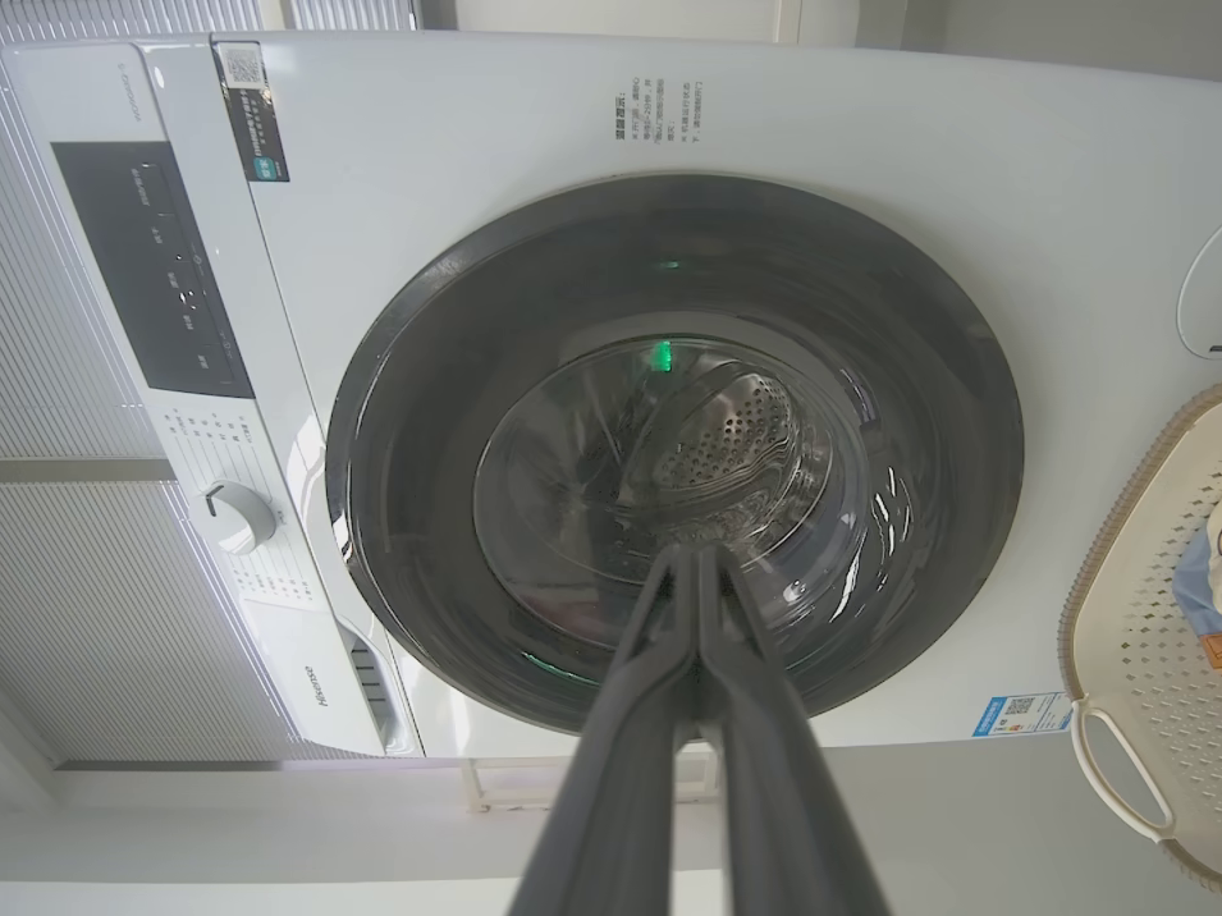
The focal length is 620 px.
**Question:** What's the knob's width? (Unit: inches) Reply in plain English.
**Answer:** To grasp the knob, the gripper must open about 1.9 inches.

